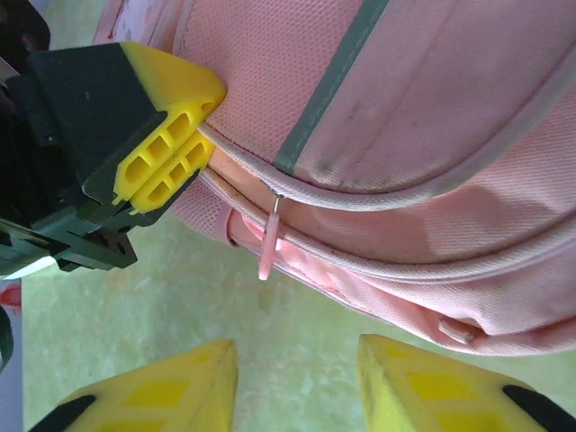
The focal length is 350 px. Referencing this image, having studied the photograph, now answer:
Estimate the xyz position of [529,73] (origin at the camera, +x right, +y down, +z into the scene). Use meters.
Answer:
(0.070, -0.042, 0.101)

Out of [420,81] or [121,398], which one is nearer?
[121,398]

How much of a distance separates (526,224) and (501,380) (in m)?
0.062

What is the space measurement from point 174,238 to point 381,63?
266 millimetres

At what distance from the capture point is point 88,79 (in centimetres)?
12.6

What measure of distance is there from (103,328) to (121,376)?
36.8 cm

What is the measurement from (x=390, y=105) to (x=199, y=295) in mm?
245

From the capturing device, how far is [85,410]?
6.0 cm

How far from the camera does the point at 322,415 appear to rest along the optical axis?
23.2 cm

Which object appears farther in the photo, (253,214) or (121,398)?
(253,214)

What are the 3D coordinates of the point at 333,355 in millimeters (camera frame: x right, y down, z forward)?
(28, 91, 230)

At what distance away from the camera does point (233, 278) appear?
28.4 cm

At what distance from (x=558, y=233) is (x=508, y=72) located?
0.050 m

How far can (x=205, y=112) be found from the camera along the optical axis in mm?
143

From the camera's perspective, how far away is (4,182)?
120mm

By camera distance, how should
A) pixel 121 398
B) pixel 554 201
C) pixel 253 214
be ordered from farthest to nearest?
1. pixel 253 214
2. pixel 554 201
3. pixel 121 398

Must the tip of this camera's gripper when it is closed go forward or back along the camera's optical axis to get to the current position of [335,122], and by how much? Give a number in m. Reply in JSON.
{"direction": "forward", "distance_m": 0.024}

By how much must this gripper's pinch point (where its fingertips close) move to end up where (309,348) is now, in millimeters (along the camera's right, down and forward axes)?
(11, 55, 148)

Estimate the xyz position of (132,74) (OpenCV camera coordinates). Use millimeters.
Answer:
(-57, -52, 126)

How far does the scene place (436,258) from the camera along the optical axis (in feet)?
0.399

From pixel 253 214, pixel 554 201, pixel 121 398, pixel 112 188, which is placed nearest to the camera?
pixel 121 398

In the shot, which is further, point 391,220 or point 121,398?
point 391,220

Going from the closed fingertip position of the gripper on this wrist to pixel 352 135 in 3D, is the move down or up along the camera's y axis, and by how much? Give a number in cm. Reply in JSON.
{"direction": "up", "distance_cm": 6.4}

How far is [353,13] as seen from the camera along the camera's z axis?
4.52 inches

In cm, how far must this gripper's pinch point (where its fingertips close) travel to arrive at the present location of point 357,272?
5.3

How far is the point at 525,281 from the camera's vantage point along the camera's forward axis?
0.383 ft
